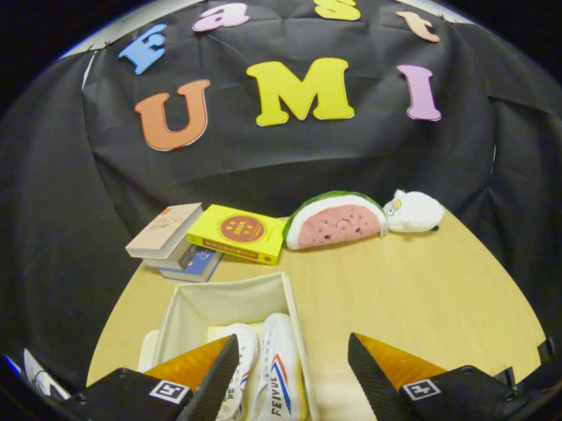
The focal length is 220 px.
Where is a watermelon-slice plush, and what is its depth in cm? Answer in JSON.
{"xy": [339, 218], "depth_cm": 57.4}
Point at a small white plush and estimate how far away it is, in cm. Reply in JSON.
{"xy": [416, 211], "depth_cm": 57.0}
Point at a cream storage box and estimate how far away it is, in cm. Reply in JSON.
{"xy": [211, 305], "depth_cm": 34.4}
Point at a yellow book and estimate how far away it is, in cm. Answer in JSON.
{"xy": [241, 233], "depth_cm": 59.2}
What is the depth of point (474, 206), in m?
0.85
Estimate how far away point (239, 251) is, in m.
0.56
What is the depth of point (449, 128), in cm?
64.0
